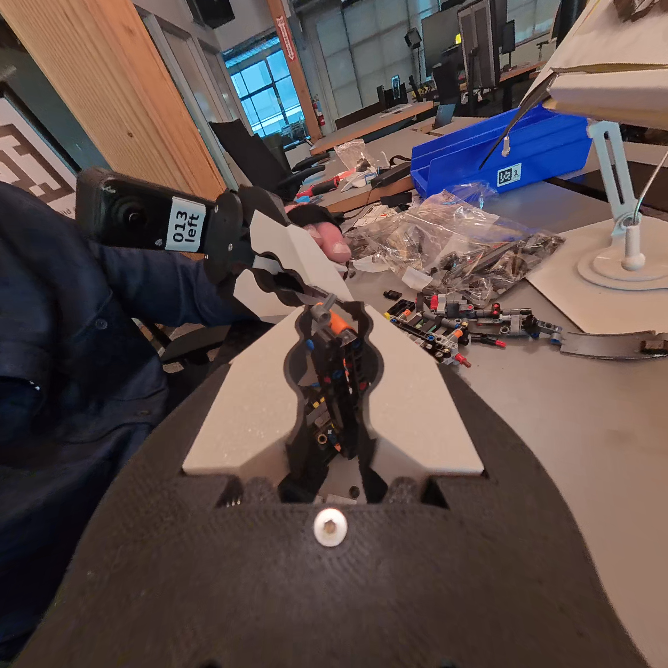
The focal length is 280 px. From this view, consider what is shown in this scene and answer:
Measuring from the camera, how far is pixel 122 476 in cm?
6.1

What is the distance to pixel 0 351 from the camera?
0.860 feet

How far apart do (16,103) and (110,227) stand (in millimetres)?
840

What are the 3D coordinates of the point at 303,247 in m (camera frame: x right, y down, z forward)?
(-0.018, -0.051, 0.165)

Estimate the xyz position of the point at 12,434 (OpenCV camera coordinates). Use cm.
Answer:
(-30.6, 9.6, 26.7)

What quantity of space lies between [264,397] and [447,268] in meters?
0.359

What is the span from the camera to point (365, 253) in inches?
19.13

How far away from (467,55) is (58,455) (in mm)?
2081

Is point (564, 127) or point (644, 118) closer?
point (644, 118)

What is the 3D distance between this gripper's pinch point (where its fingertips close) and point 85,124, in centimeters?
83.6

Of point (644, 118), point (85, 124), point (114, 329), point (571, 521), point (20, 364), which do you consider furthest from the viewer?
point (85, 124)

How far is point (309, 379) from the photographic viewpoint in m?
0.333

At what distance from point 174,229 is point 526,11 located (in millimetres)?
8024

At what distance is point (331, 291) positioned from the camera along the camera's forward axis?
0.505 ft

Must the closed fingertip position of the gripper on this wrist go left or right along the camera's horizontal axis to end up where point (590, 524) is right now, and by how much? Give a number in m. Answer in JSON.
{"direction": "right", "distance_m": 0.148}

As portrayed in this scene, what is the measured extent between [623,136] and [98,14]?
1.976m

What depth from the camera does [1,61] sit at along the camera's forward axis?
8.148 ft

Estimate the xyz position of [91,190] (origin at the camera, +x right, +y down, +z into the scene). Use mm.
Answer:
(-141, -84, 163)

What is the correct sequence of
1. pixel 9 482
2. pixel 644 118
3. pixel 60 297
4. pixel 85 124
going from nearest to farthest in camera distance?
pixel 644 118
pixel 9 482
pixel 60 297
pixel 85 124

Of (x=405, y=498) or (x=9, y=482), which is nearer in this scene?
(x=405, y=498)

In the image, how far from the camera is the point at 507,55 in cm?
429.7

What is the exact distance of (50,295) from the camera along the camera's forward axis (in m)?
0.311

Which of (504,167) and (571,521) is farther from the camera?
(504,167)

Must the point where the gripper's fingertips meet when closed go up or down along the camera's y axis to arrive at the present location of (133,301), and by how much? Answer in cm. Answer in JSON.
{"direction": "up", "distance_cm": 3.4}

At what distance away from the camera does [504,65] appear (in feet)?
12.750

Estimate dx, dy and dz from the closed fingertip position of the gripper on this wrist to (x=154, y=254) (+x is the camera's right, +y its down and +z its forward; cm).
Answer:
(-27.0, -10.4, 26.7)

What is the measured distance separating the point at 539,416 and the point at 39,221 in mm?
542
